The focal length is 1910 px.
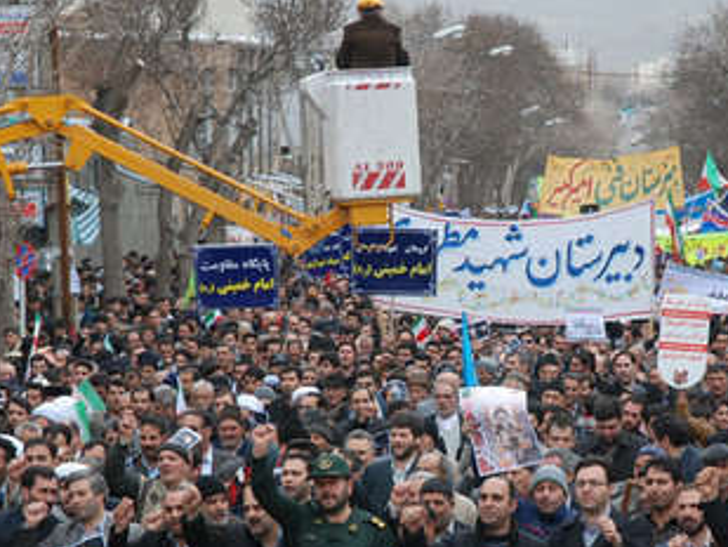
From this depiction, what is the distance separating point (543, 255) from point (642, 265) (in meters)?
1.02

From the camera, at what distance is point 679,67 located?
261 feet

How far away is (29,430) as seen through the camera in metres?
12.1

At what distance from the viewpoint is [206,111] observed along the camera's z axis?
39177mm

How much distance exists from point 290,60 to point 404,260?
24.4 meters

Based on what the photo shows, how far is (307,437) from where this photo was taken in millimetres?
11345

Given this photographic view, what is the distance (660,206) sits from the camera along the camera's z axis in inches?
1636

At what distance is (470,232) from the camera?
18619 millimetres

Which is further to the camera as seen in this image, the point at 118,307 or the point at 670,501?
the point at 118,307

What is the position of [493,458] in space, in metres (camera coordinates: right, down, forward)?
(0.64, 0.91, 9.43)

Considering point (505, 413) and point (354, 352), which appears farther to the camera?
point (354, 352)

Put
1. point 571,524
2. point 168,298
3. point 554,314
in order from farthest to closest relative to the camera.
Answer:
1. point 168,298
2. point 554,314
3. point 571,524

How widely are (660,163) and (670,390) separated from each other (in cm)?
2408

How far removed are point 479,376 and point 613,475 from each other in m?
4.52

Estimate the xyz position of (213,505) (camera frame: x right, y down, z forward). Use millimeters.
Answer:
(-755, 1164, 9644)

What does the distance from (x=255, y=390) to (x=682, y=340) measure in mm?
3763

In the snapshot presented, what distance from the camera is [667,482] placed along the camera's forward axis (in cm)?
916

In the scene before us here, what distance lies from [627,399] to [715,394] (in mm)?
1929

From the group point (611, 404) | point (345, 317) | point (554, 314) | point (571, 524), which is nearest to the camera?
point (571, 524)

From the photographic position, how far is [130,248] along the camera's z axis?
53736 mm

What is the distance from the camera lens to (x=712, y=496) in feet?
28.0

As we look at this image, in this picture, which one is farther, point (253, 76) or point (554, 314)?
point (253, 76)

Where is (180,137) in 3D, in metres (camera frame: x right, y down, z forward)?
(-3.34, -2.47, 35.37)
